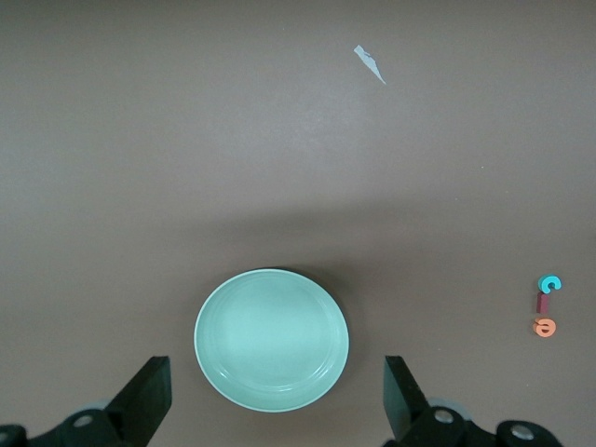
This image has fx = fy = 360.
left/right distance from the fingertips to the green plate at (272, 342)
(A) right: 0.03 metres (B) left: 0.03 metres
(B) left: 0.03 metres
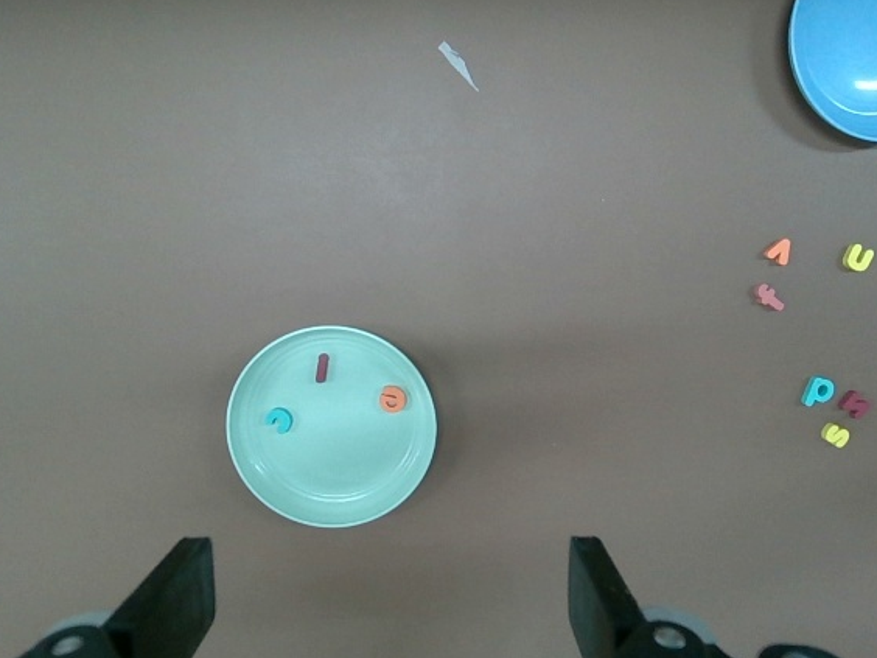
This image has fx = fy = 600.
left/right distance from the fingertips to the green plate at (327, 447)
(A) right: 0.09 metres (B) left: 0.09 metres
(B) left: 0.09 metres
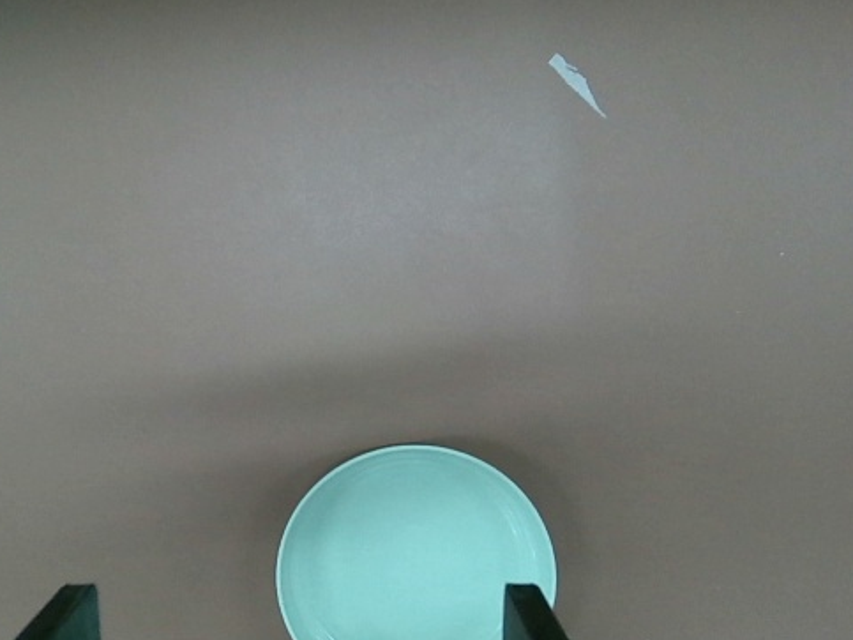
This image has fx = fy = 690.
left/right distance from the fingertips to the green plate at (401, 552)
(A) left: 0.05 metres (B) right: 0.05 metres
(B) right: 0.05 metres
